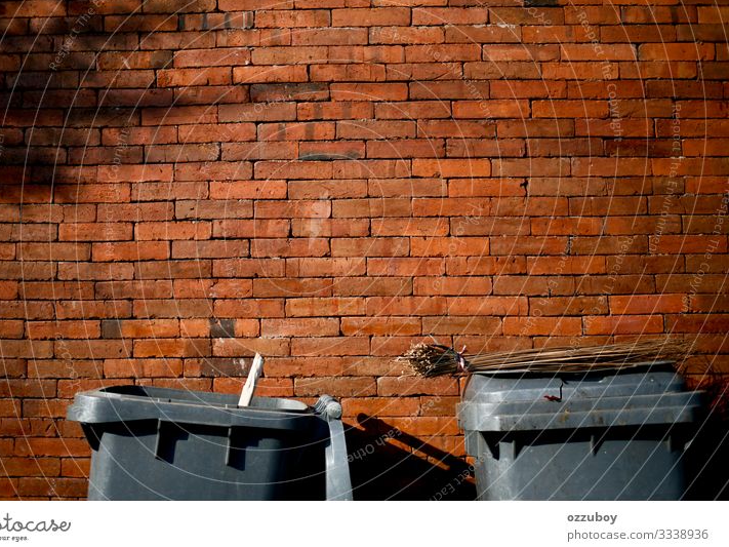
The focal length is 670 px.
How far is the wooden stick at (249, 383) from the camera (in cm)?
312.5
